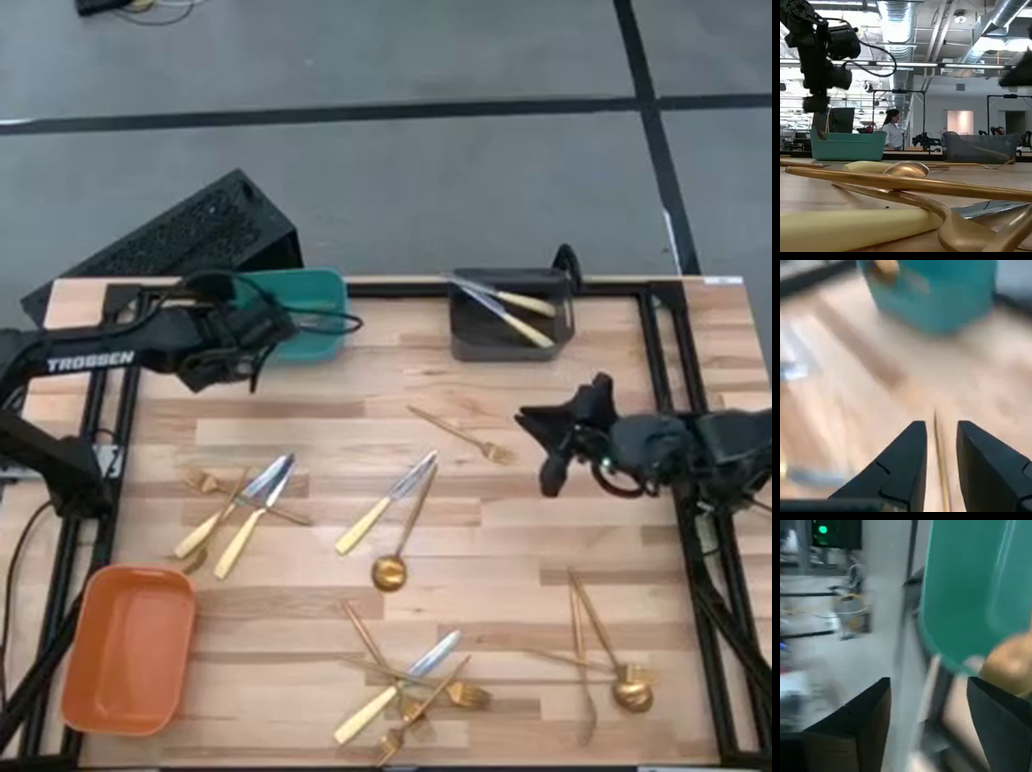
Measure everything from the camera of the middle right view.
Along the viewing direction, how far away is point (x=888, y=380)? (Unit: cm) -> 40.4 centimeters.
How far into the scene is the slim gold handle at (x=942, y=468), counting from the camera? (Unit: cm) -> 29.8 centimeters.
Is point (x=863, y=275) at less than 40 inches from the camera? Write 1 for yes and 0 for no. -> 1
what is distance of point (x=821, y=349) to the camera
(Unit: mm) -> 479 millimeters.
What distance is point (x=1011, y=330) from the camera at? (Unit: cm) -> 44.3 centimeters.
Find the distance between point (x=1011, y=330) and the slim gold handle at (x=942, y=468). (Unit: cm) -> 23.8 centimeters.
